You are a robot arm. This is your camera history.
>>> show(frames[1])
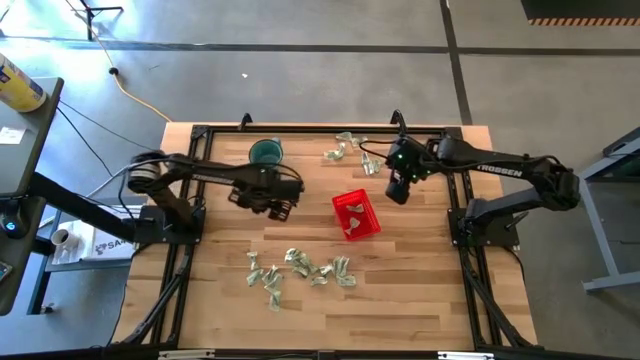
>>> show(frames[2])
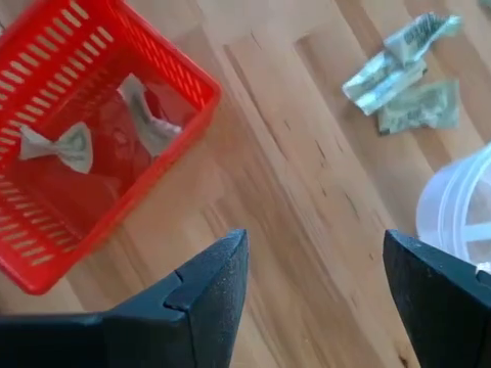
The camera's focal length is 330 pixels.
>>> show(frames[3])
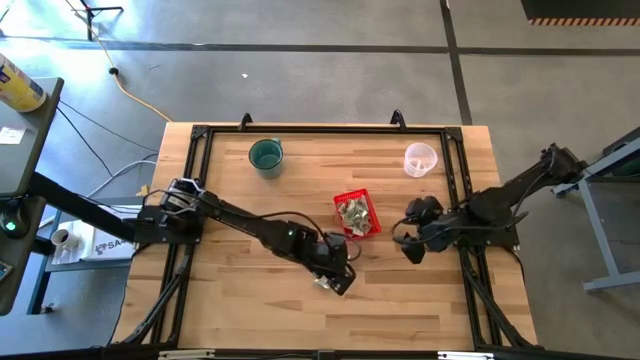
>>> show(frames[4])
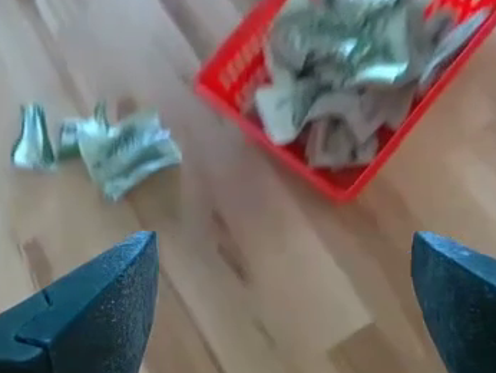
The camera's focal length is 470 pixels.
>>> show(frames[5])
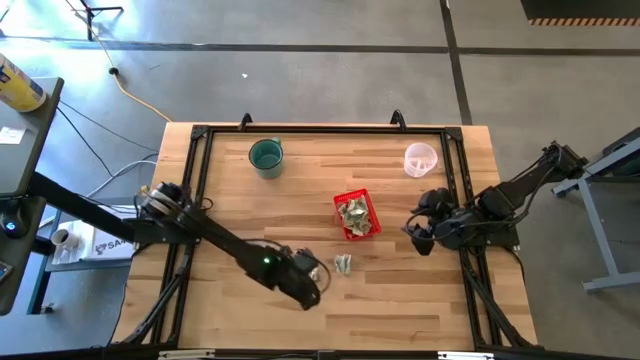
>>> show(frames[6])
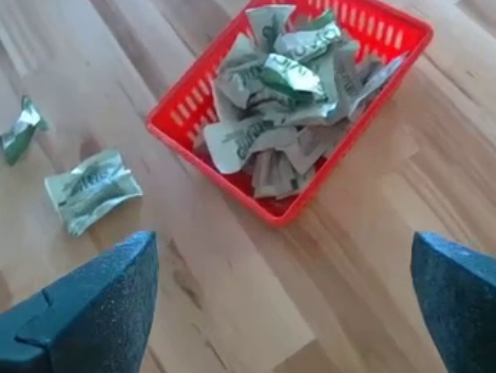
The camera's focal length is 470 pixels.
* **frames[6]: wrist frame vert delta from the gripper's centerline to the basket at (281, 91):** up by 1 mm
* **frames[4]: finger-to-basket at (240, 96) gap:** 199 mm
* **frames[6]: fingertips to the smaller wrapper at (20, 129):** 331 mm
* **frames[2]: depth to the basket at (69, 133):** 219 mm
